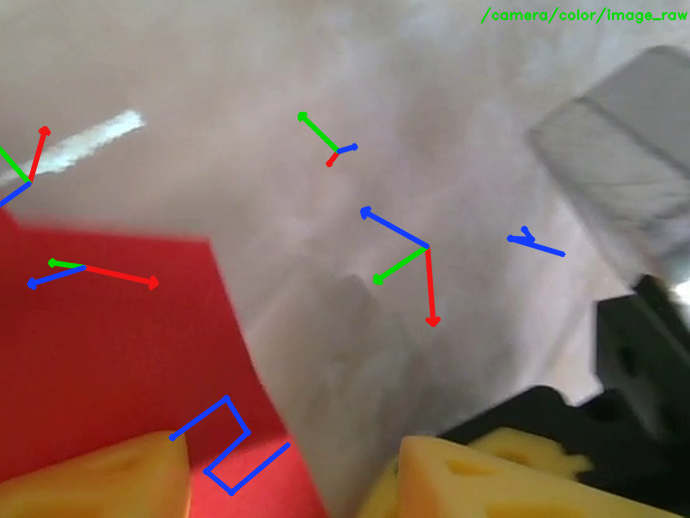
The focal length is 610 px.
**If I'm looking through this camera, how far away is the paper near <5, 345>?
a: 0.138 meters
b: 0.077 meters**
b: 0.077 meters

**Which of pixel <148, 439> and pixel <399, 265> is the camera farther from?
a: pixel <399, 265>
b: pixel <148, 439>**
a: pixel <399, 265>

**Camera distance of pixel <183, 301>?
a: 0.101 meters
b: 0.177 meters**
a: 0.101 meters

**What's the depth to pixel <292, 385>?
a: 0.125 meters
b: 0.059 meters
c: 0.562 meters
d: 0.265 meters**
a: 0.125 meters

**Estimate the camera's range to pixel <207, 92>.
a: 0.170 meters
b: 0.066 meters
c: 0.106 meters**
c: 0.106 meters

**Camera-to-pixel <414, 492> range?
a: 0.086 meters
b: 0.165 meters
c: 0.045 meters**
a: 0.086 meters

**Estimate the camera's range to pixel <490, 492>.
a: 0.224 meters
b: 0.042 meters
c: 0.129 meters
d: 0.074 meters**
d: 0.074 meters

